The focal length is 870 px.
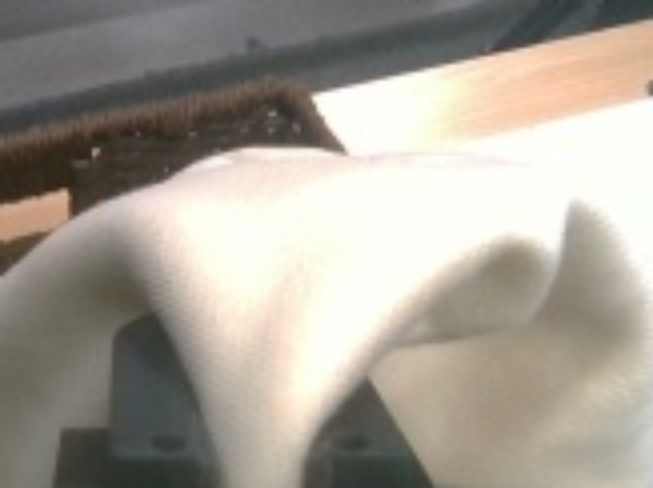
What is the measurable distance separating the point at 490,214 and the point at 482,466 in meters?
0.045

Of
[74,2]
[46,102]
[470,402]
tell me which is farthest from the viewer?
[74,2]

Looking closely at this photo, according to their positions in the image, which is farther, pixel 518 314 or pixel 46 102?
pixel 46 102

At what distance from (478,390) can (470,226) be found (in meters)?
0.035

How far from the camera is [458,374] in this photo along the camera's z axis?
12.1cm

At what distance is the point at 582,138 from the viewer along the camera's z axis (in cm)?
56.8

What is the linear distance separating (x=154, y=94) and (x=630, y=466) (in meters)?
1.485

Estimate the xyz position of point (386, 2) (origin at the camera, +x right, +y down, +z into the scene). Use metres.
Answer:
(0.110, -0.492, 1.908)

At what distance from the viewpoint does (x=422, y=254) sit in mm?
93

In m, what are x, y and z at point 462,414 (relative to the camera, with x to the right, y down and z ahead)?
(0.018, 0.023, 0.123)

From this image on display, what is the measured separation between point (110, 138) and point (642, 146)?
36.5 centimetres

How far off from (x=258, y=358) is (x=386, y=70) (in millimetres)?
1703

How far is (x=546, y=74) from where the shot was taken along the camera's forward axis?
0.646 meters

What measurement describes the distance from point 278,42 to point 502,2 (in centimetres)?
51.8

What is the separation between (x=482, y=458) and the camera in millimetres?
126

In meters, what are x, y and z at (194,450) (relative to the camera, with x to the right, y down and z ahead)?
(-0.012, 0.019, 0.077)

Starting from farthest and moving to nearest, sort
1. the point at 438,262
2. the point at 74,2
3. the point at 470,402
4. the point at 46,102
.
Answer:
1. the point at 74,2
2. the point at 46,102
3. the point at 470,402
4. the point at 438,262

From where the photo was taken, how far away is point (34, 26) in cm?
164.2

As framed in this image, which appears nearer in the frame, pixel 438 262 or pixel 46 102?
pixel 438 262

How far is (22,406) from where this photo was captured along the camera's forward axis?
129 millimetres

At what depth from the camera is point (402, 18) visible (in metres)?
1.871

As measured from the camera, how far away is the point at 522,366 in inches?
4.81

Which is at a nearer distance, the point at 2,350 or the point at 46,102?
the point at 2,350
